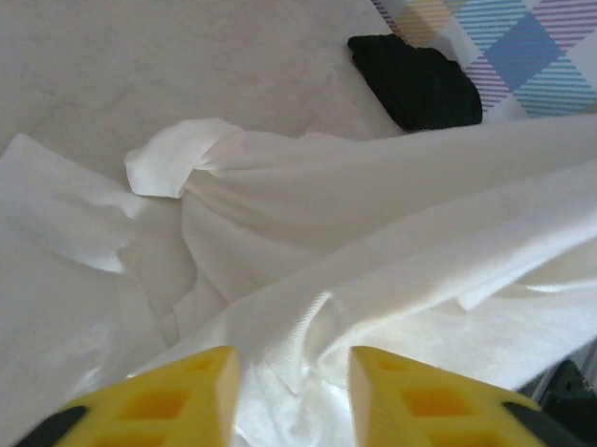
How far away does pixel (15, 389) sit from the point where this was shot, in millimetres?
The depth is 203 millimetres.
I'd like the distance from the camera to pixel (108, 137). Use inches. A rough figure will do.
Estimated at 12 inches.
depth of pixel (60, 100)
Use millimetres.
Its depth is about 302 millimetres.
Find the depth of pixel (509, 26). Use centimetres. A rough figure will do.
Roughly 62 centimetres from the viewpoint.
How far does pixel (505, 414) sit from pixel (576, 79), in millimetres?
About 702 millimetres, straight-line.
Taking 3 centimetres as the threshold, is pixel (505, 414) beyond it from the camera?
yes
